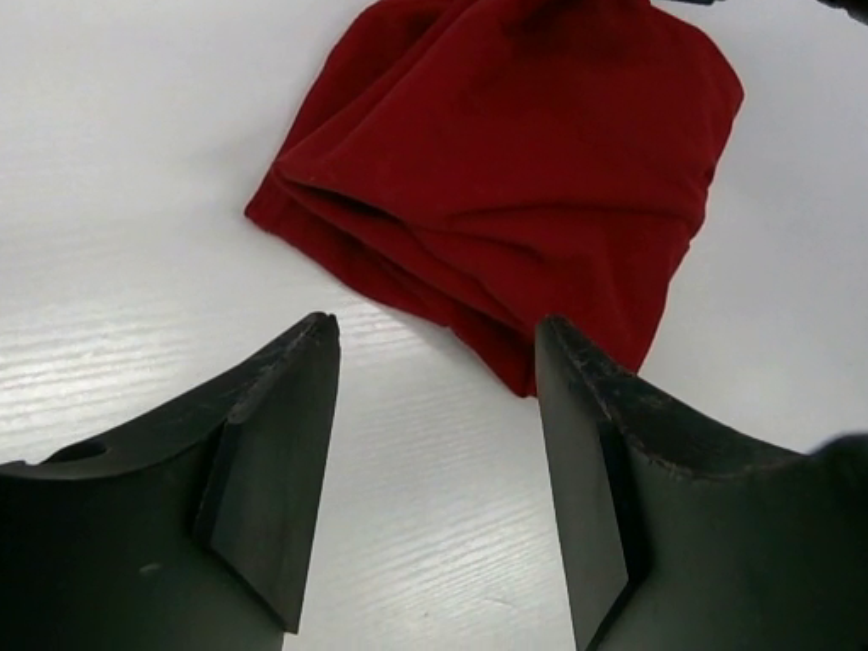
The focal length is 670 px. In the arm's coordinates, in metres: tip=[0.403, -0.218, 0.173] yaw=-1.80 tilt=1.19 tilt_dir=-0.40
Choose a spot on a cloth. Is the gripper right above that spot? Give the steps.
Cloth: pixel (500, 153)
Going straight down, the gripper lands at: (317, 380)
Error right in the image ≈ 0.061 m
Error up in the image ≈ 0.090 m
Image right, in the arm's axes = (cos(yaw), sin(yaw)) = (cos(-1.80), sin(-1.80)) = (-0.227, -0.974)
Image up, in the arm's axes = (-sin(yaw), cos(yaw)) = (0.974, -0.227)
Move = error right × image right + error up × image up = 0.061 × (-0.227, -0.974) + 0.090 × (0.974, -0.227) = (0.074, -0.080) m
Target = tip + move = (0.403, -0.218) + (0.074, -0.080) = (0.477, -0.298) m
Length of the move = √(0.074² + (-0.080)²) = 0.109 m
Lined up (within 0.02 m)? 0.109 ≥ 0.02, so no
